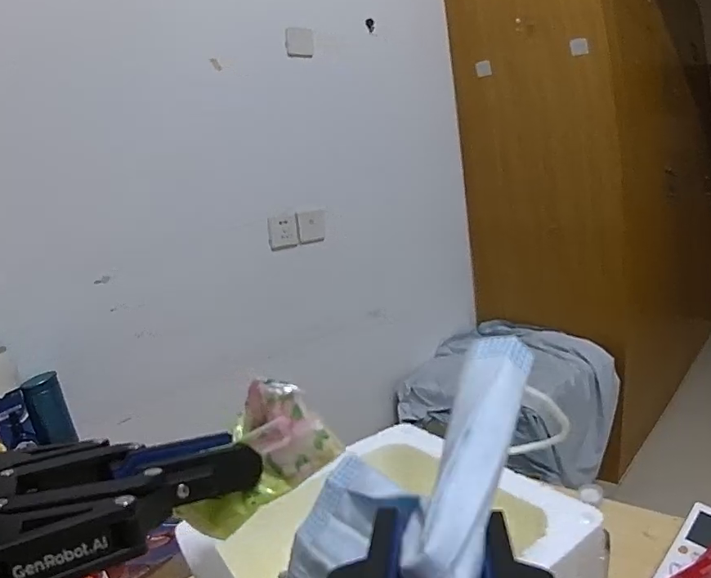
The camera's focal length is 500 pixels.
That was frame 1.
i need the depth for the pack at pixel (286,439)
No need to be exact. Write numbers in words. Twenty centimetres
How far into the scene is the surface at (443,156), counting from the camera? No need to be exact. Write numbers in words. One hundred seventy centimetres
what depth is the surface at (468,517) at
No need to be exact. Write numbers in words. Nine centimetres
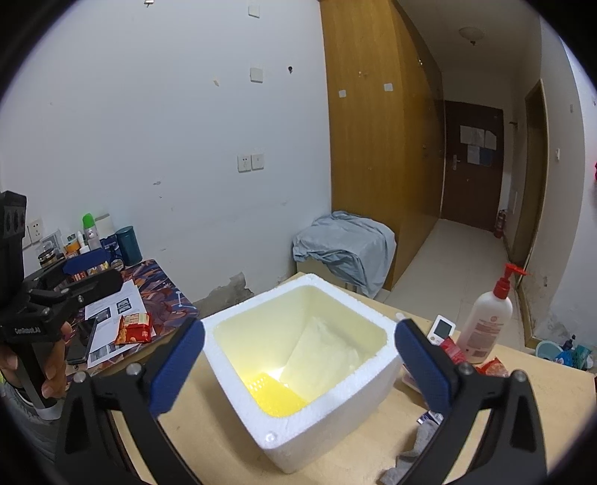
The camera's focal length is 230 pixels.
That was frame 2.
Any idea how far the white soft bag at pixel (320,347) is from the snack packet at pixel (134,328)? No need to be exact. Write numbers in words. Forty-two centimetres
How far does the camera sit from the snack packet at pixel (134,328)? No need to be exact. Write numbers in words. Forty centimetres
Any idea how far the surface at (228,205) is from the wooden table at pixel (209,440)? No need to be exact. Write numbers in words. One hundred six centimetres
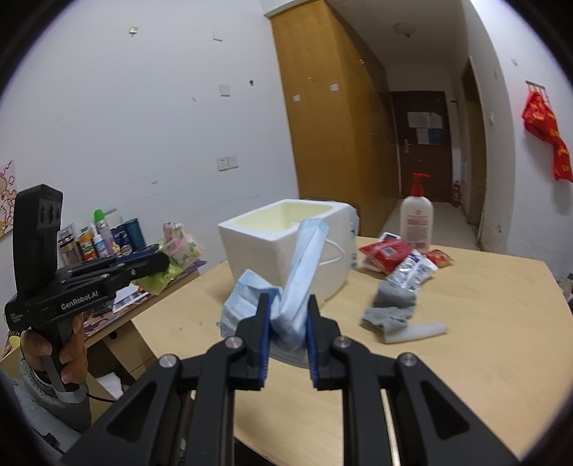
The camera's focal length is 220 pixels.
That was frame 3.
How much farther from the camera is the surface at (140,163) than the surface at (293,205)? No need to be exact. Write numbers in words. Forty-two centimetres
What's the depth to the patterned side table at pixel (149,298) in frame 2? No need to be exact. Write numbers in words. Fifty-four centimetres
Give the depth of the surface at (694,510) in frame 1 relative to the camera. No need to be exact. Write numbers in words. Thirty-five centimetres
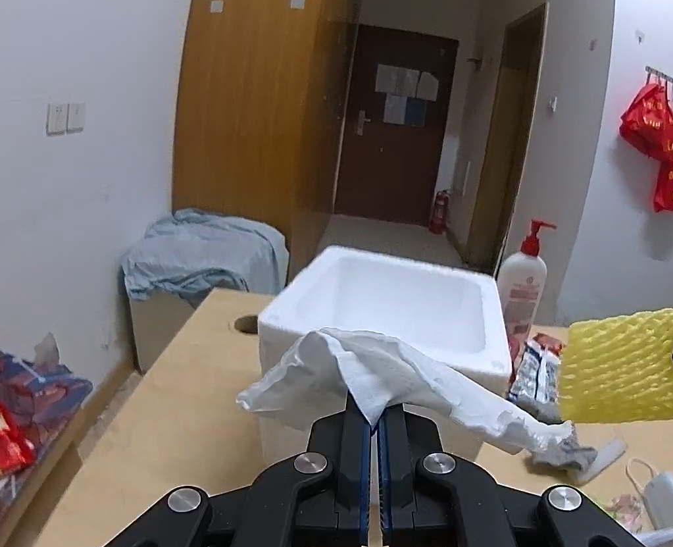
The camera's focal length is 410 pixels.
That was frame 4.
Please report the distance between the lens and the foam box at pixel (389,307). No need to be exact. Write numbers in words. Forty-one centimetres
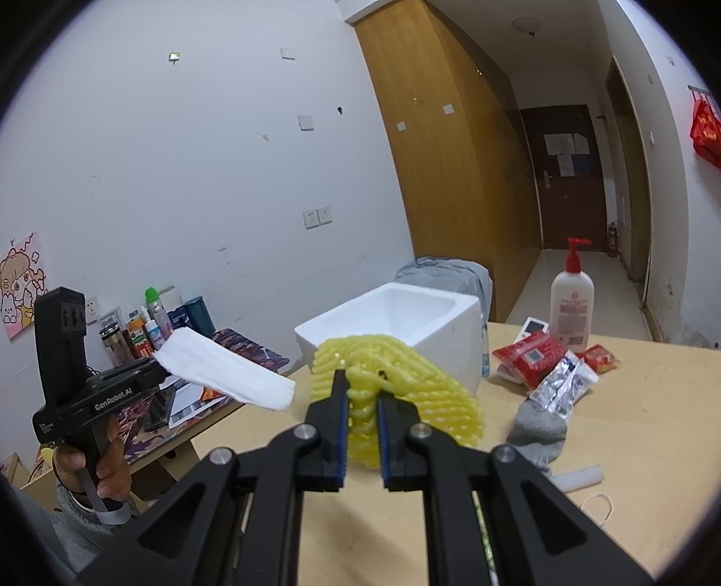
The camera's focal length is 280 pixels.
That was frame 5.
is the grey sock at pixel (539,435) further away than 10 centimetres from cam Yes
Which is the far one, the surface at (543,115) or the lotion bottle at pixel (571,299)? The surface at (543,115)
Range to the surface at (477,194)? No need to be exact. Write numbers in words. One hundred forty-four centimetres
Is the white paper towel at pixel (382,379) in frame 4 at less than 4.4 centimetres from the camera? No
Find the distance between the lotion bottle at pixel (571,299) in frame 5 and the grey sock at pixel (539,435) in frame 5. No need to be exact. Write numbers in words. Twenty-two centimetres
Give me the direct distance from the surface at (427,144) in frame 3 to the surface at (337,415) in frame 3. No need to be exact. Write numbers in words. Four hundred sixteen centimetres
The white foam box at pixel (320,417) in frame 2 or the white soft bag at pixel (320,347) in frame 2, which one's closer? The white foam box
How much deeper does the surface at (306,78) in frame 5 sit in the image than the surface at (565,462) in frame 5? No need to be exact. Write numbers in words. Ninety-two centimetres
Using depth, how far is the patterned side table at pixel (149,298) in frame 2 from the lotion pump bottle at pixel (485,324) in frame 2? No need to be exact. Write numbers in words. Seventy-seven centimetres
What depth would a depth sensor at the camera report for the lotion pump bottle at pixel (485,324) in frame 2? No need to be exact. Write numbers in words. Twenty-six centimetres
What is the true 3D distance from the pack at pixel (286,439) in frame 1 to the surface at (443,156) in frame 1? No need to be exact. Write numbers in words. One hundred sixty-two centimetres
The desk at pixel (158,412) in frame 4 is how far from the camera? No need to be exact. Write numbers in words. Thirty-eight centimetres
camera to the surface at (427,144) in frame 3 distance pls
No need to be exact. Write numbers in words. Two hundred ninety-nine centimetres
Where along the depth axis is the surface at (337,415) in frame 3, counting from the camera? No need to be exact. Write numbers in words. Nineteen centimetres
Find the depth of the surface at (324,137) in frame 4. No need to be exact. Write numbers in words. Two hundred fifty centimetres
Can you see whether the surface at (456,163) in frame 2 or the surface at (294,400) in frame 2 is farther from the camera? The surface at (456,163) in frame 2
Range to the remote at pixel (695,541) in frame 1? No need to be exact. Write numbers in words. Thirty-one centimetres
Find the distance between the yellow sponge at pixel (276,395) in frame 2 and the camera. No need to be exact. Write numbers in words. Twenty-seven centimetres
